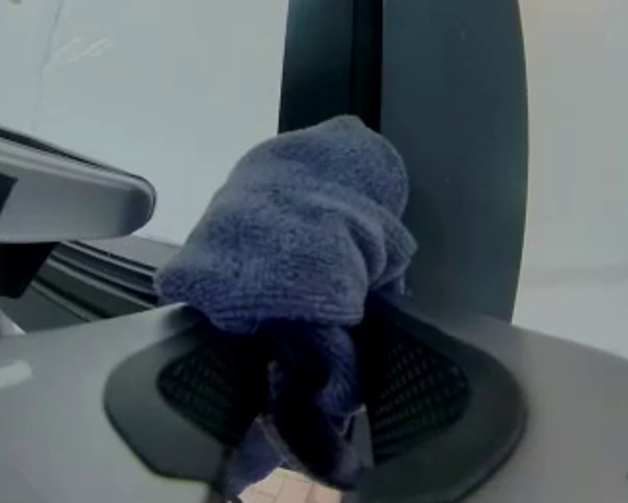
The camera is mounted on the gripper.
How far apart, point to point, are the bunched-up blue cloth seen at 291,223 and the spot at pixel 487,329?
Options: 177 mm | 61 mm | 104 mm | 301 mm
61 mm

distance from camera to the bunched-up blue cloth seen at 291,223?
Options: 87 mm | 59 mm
87 mm

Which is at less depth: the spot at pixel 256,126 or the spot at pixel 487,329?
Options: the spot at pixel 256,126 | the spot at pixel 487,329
the spot at pixel 487,329

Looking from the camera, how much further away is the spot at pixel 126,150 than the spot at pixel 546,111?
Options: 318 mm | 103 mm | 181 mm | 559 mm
103 mm

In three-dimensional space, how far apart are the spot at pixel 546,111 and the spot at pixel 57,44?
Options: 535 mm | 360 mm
535 mm

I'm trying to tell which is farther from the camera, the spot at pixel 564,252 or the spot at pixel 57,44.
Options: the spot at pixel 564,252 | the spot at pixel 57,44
the spot at pixel 57,44

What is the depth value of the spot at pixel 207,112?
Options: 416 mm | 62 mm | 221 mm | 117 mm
221 mm

